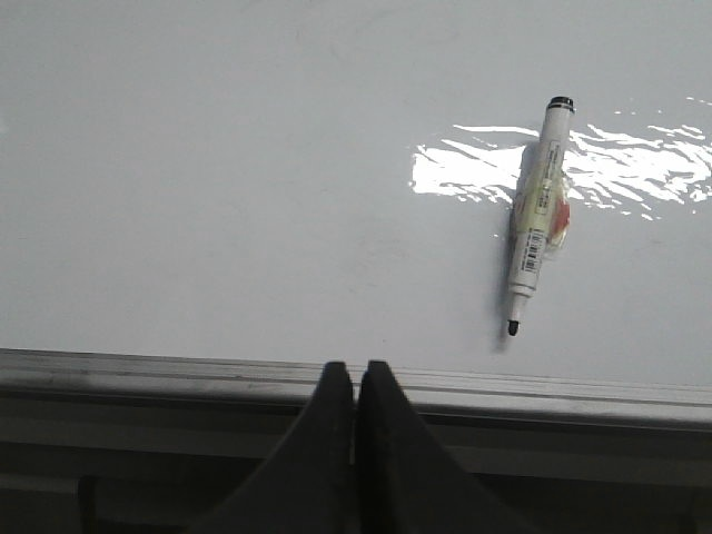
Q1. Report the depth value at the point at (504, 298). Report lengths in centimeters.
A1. 30.4 centimeters.

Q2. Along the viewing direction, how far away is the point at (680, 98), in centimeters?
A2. Roughly 34.3 centimeters from the viewpoint.

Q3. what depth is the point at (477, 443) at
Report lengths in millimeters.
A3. I'd say 289 millimeters.

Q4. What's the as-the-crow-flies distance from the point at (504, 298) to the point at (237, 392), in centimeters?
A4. Approximately 15.2 centimeters.

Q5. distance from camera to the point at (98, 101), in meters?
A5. Its depth is about 0.348 meters.

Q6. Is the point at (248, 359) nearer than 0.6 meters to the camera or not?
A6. yep

